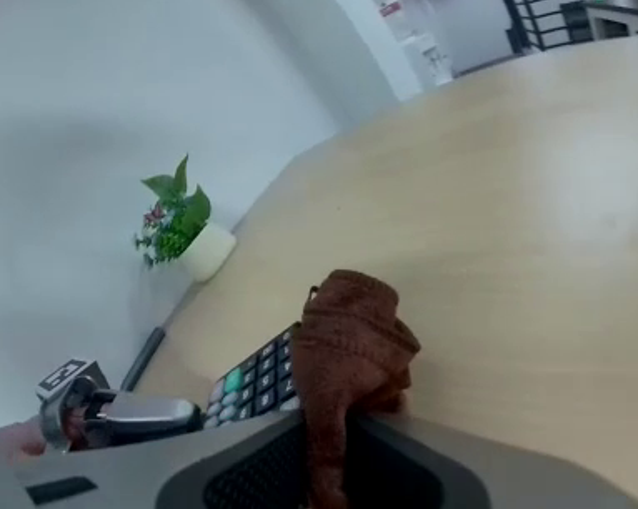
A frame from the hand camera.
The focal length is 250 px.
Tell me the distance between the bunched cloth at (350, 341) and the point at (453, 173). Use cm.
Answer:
22.4 cm
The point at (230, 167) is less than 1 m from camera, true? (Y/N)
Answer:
Y
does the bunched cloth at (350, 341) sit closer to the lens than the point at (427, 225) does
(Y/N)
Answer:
Y
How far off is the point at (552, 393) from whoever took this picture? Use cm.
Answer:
7.5 cm
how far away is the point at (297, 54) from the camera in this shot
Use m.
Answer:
0.960 m
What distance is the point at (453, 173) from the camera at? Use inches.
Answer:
9.3 in
